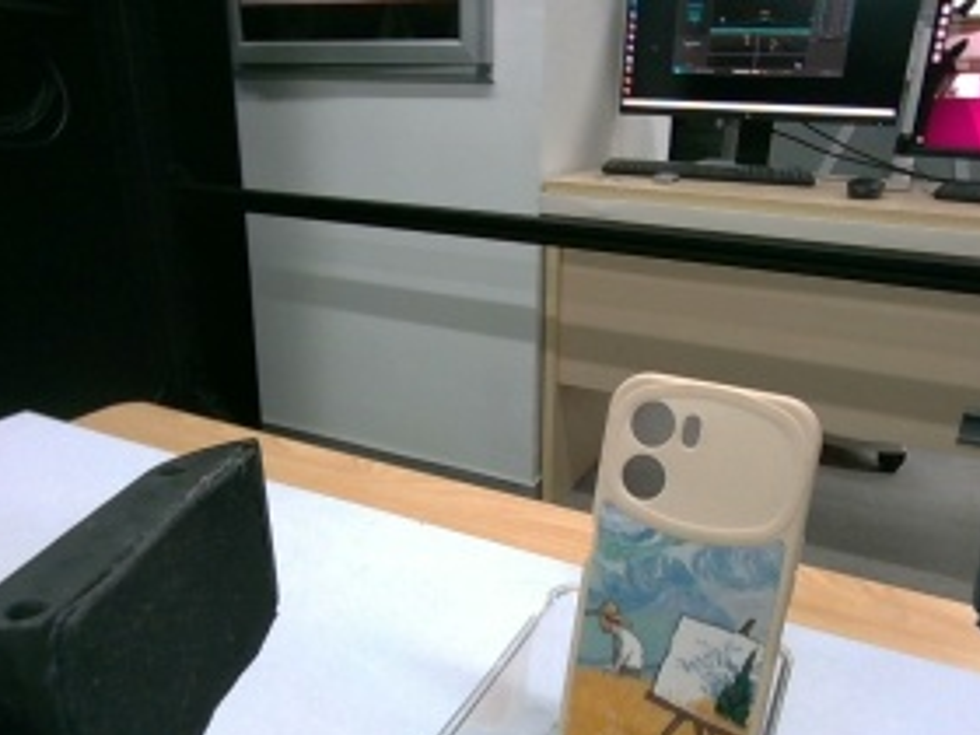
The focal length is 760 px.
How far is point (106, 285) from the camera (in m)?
1.534
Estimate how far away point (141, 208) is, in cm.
145.3
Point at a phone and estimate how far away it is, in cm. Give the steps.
Location: (708, 463)
Edges: (585, 575), (784, 612)
Size in the image = √((784 - 585)² + (612 - 575)²) = 202 px
True size ≈ 7.8 cm
Depth = focal length × true size / size in the image = 760 × 7.8 / 202 = 29.3 cm
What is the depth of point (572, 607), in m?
0.322
